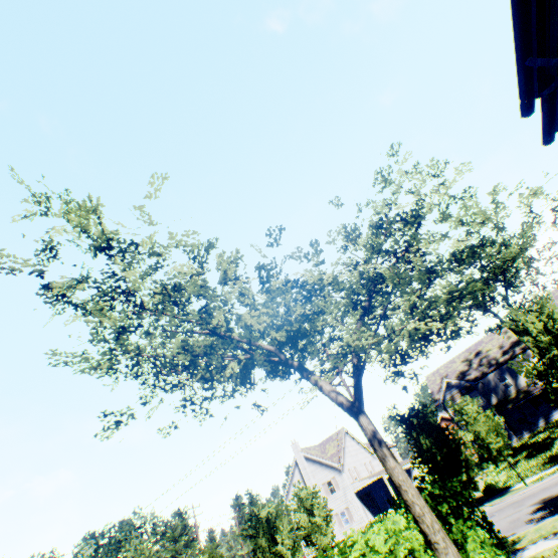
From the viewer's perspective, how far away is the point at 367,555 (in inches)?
245

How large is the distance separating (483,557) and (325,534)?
2310cm

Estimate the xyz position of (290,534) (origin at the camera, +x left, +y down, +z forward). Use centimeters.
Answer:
(-70, 1537, 1966)

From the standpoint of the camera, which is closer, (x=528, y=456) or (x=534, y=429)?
(x=528, y=456)

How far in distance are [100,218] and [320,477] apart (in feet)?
153

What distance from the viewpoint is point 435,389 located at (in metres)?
42.3

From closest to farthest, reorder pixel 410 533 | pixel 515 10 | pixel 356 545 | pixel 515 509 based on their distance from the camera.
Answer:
pixel 515 10 < pixel 356 545 < pixel 410 533 < pixel 515 509

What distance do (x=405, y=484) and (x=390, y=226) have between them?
829cm

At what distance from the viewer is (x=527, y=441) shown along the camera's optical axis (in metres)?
30.7

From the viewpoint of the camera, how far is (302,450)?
45789 mm

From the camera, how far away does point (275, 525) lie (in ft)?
66.2

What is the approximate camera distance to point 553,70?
524 centimetres

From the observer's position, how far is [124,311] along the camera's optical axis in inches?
385

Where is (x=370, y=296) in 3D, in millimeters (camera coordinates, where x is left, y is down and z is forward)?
(-3579, 654, 12419)

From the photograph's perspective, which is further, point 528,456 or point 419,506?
point 528,456

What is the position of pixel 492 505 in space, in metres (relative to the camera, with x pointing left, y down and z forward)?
(-14.40, 15.24, 21.42)

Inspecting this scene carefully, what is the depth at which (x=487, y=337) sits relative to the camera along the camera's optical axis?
139ft

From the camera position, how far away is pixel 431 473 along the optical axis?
14.2 meters

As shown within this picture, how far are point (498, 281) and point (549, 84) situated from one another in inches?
1024

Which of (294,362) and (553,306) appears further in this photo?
(553,306)

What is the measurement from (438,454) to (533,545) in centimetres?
402

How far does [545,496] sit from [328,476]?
30.8m

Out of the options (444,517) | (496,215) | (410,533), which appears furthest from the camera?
(496,215)
